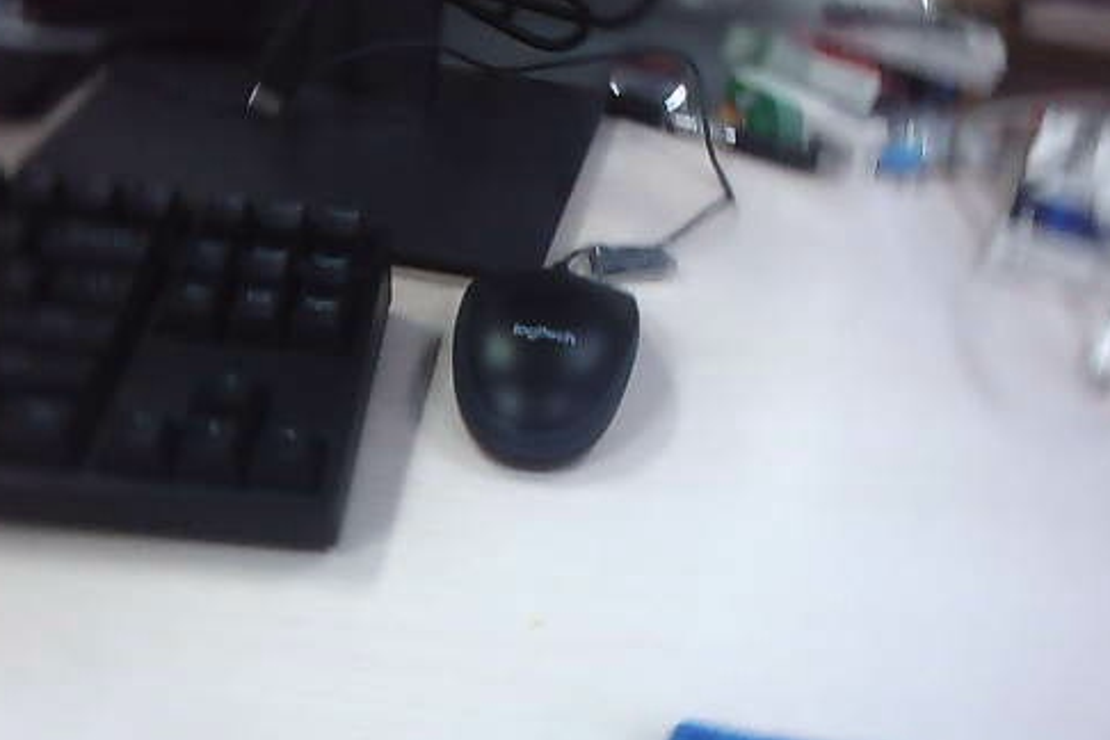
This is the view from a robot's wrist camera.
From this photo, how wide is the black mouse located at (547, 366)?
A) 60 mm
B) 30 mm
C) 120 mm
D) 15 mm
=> A
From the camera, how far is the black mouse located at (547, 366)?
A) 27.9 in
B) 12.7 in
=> B
